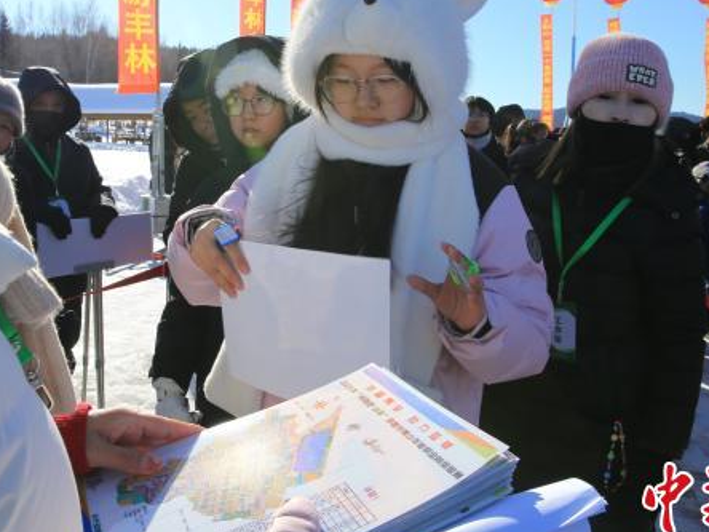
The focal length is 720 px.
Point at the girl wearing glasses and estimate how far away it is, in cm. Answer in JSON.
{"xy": [388, 182], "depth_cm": 119.7}
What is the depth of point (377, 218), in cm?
118.4
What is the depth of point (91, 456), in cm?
78.4
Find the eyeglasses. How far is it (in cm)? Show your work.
Location: (355, 85)
Endpoints: (323, 88), (406, 85)
Span in pixels = sqrt((406 - 323)^2 + (88 - 85)^2) = 83 px
Actual span ≈ 13.9 cm
Distance from the camera = focal length * actual span / span in pixels = 720 * 13.9 / 83 = 120.6 cm
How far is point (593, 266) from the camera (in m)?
1.438
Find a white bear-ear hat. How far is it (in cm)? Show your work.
Location: (384, 21)
Endpoints: (297, 16), (473, 15)
Span in pixels = sqrt((473 - 297)^2 + (16 - 15)^2) = 176 px
Actual span ≈ 28.9 cm
Distance from the camera = focal length * actual span / span in pixels = 720 * 28.9 / 176 = 118.2 cm
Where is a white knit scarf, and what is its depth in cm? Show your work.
Location: (417, 211)
Endpoints: (312, 115), (436, 393)
Span in pixels = sqrt((436 - 312)^2 + (393 - 115)^2) = 304 px
Actual span ≈ 49.5 cm
Distance from the camera = focal length * actual span / span in pixels = 720 * 49.5 / 304 = 117.2 cm
